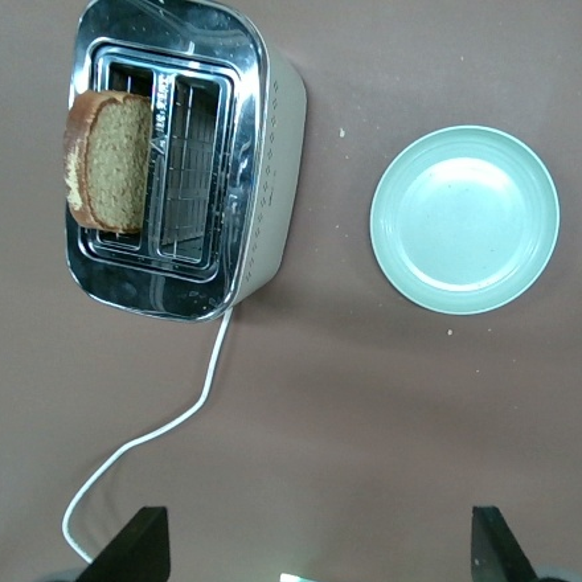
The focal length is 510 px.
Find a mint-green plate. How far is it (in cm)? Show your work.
Position in the image: (466, 204)
Opposite edges: (464, 126), (464, 314)
Span in pixels = 314 - 126 = 188 px
Actual span ≈ 19.8 cm
Distance from the camera = focal length × actual span / span in pixels = 510 × 19.8 / 188 = 53.7 cm
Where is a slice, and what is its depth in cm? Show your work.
Position in the image: (107, 126)
Opposite edges: (99, 229), (110, 92)
Span in pixels = √((110 - 99)² + (229 - 92)²) = 137 px
Actual span ≈ 9.9 cm
Distance from the camera = focal length × actual span / span in pixels = 510 × 9.9 / 137 = 36.9 cm
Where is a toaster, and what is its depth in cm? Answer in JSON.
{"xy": [228, 99], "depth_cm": 37.9}
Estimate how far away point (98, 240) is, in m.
0.415
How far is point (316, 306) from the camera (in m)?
0.606
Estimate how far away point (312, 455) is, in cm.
65.9
